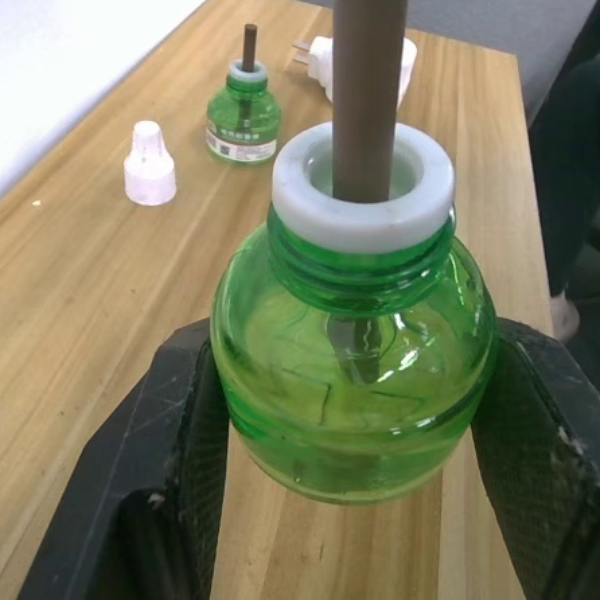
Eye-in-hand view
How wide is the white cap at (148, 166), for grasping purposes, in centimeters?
roughly 2.3 cm

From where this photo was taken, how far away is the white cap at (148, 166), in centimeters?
25.3 cm.

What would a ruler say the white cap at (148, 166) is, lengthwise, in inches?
around 1.6 in

